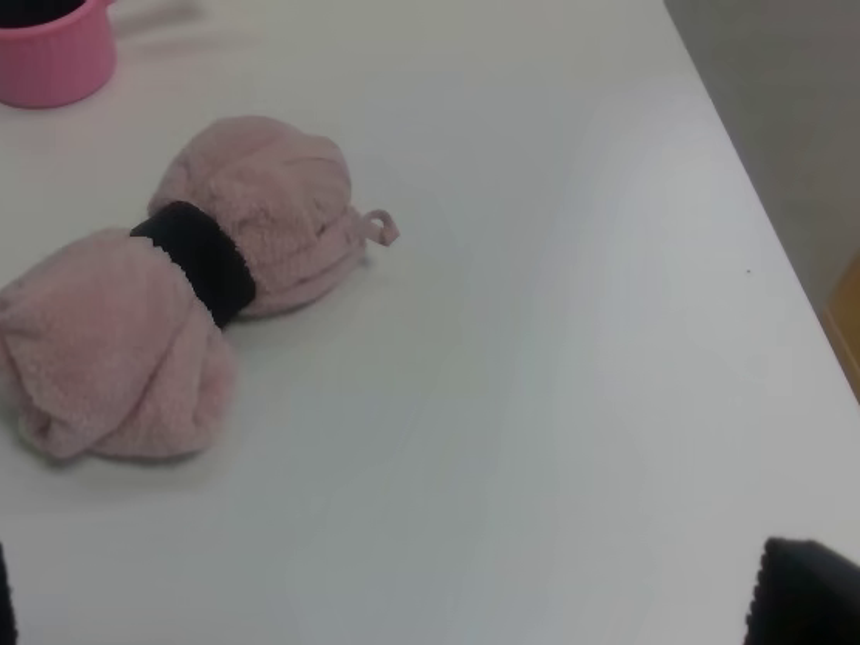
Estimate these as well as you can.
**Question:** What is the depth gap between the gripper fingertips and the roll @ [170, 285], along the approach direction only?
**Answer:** 28.2 cm or so.

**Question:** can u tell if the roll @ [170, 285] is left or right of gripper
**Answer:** I'd say left.

